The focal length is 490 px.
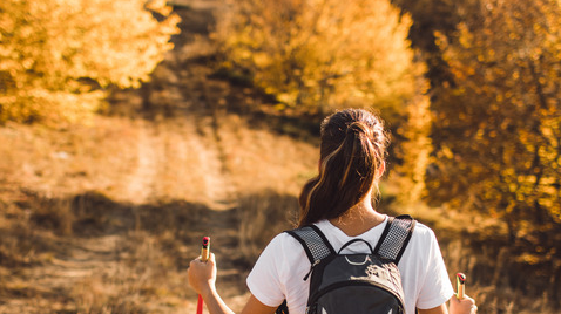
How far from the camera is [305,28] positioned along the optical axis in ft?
68.8

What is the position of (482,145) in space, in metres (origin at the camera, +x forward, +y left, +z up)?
(11.40, -4.54, 0.25)

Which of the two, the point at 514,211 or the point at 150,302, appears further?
the point at 514,211

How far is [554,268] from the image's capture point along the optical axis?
917cm

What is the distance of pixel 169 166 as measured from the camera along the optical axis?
14.3 m

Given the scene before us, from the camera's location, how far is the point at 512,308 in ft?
21.9

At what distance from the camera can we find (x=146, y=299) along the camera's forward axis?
20.1 ft

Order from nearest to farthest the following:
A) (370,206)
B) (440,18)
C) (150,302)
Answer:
(370,206), (150,302), (440,18)

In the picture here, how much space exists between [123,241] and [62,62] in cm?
571

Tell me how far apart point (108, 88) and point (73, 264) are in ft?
55.7

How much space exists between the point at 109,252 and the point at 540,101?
8.53 metres

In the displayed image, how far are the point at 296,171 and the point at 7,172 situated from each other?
9.31 m

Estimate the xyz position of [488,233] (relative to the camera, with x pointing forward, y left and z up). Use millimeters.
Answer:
(12795, -5241, -1946)

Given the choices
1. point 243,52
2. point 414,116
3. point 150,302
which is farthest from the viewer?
point 243,52

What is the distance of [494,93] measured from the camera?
11494 millimetres

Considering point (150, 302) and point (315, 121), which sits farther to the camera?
point (315, 121)

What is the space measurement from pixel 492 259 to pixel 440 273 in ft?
30.1

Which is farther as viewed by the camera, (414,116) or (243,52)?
(243,52)

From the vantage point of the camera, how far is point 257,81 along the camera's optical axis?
23.5m

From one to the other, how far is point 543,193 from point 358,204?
938 centimetres

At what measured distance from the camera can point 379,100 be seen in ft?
70.5

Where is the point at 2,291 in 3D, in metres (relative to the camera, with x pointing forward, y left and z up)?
(5.92, 3.46, -1.68)

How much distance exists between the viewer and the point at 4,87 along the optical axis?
37.5 feet
